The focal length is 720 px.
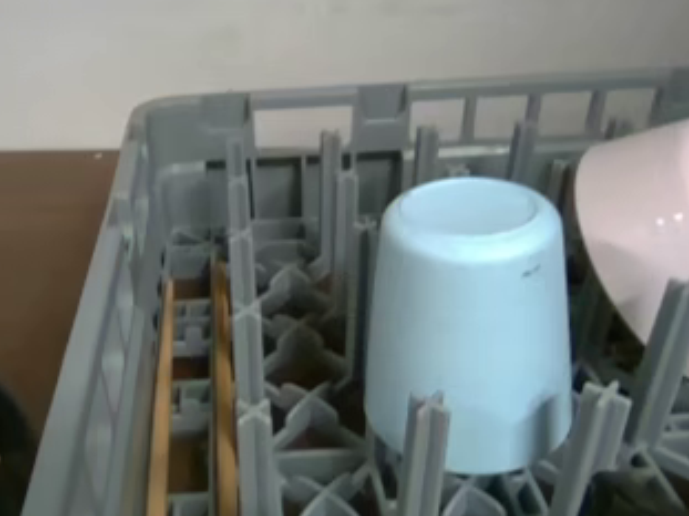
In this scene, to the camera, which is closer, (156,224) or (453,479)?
(453,479)

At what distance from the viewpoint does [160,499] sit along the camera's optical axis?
27.6 cm

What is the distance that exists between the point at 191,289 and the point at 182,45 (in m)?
0.26

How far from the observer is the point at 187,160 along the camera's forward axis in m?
0.44

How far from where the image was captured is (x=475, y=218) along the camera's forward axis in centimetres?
24.7

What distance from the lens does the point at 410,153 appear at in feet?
1.55

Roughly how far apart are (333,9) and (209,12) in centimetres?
10.0

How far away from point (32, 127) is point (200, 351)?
357 millimetres

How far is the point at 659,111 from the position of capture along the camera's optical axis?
19.52 inches

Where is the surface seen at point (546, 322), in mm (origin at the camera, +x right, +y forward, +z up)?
(64, 249, -21)

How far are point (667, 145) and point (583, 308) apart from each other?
0.273ft

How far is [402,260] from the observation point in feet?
0.80

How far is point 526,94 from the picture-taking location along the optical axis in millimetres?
465

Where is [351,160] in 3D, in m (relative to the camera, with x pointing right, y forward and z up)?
(0.002, 0.468, 0.063)

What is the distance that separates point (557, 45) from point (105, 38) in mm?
367

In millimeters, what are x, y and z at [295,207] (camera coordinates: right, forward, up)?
(-34, 482, 34)

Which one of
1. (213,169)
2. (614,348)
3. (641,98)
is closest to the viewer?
(614,348)

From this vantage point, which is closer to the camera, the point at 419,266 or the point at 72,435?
the point at 72,435

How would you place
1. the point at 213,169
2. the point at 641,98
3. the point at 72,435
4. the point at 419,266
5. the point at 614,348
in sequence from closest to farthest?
the point at 72,435
the point at 419,266
the point at 614,348
the point at 213,169
the point at 641,98

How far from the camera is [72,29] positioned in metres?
0.57

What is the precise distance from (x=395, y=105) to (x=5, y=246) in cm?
28.3

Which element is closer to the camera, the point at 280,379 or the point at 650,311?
the point at 650,311

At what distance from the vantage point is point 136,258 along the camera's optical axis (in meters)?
0.32
